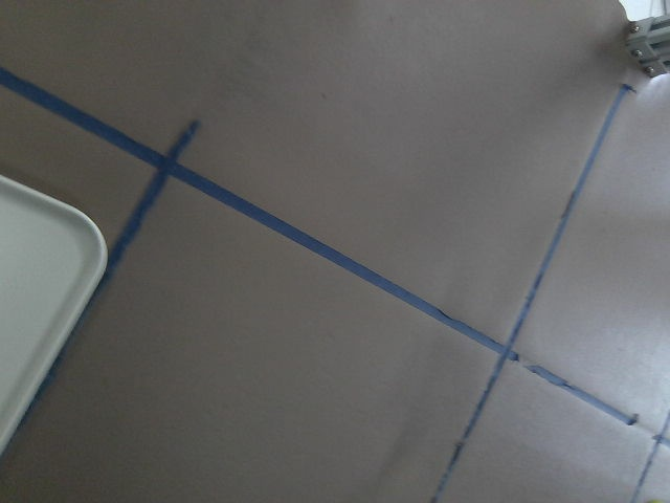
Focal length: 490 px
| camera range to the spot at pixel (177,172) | 14 inches |
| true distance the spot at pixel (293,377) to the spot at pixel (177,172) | 8 inches |
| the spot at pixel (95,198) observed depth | 13 inches |
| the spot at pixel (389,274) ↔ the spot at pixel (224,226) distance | 6 inches |
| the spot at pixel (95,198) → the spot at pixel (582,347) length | 22 inches |
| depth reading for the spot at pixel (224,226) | 14 inches |
